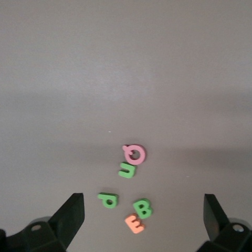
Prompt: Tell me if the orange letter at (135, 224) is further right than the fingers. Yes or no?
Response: No

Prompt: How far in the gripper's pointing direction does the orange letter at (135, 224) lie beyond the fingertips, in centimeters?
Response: 17.1 cm along the approach axis.

